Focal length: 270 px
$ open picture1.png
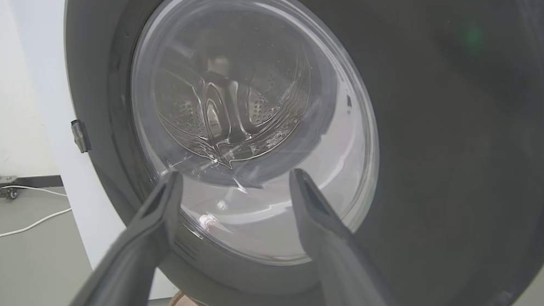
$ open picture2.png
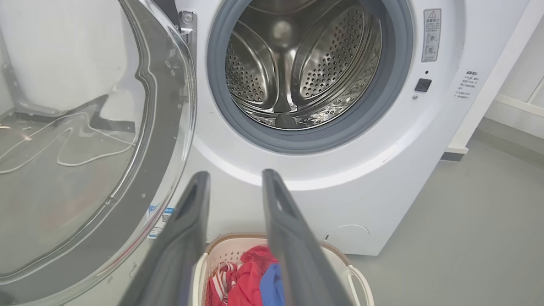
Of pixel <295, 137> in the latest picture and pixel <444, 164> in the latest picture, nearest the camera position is pixel <295, 137> in the latest picture.
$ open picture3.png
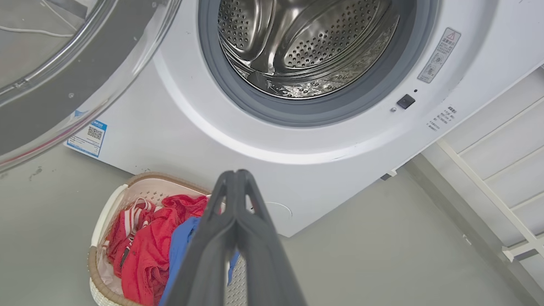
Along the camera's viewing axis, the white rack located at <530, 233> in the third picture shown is 156.9 cm out.
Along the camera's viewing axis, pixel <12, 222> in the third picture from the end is 81.4 cm out.
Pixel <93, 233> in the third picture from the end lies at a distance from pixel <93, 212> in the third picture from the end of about 5.0 cm.
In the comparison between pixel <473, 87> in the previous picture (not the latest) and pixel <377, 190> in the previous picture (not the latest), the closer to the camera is pixel <473, 87> in the previous picture (not the latest).
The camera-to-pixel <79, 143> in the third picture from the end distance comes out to 37.1 cm.
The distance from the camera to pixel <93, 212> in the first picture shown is 45.7 cm.
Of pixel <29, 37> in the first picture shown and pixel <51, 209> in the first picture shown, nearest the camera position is pixel <29, 37> in the first picture shown.
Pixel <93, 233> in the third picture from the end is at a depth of 47.6 cm.
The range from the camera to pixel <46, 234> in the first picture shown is 78.1 cm.
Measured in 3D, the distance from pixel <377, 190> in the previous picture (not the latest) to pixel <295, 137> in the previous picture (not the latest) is 21.7 cm.
